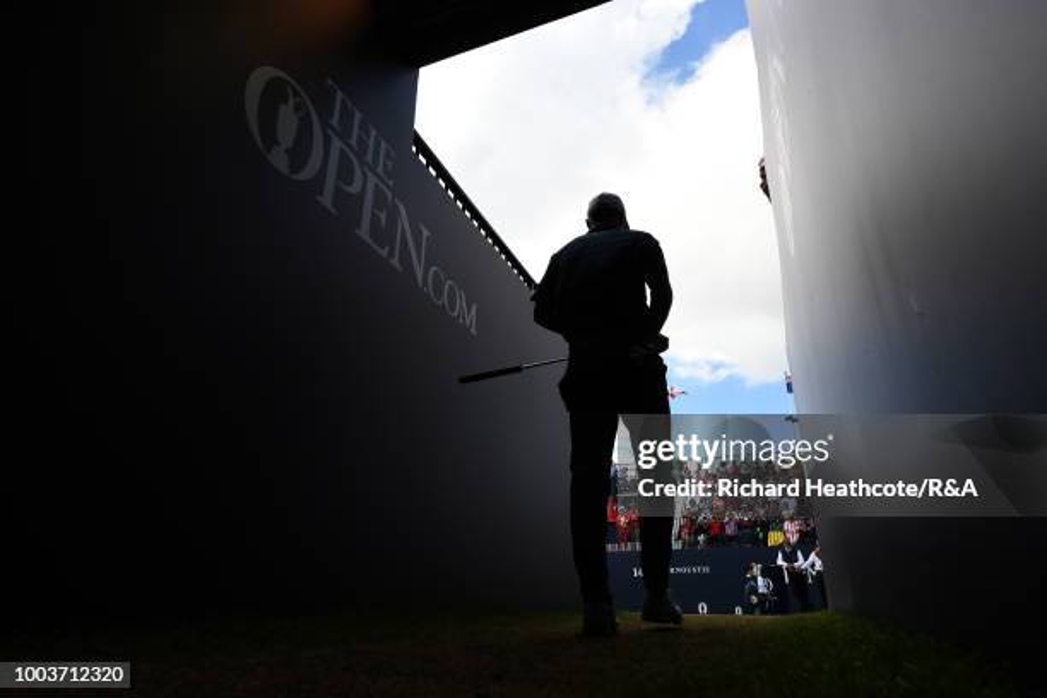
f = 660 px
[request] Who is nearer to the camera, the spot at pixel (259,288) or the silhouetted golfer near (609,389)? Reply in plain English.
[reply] Of the spot at pixel (259,288) and the silhouetted golfer near (609,389), the shallower in depth is the silhouetted golfer near (609,389).
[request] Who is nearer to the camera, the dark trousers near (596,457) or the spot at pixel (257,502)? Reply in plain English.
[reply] Of the dark trousers near (596,457) and the spot at pixel (257,502), the shallower in depth is the dark trousers near (596,457).
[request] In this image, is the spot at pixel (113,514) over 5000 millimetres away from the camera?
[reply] no
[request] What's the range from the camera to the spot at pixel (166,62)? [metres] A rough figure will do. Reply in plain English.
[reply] The camera is separated from the spot at pixel (166,62) by 3.35 metres.
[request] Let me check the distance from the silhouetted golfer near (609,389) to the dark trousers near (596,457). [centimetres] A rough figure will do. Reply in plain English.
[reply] The distance from the silhouetted golfer near (609,389) to the dark trousers near (596,457) is 28 centimetres.
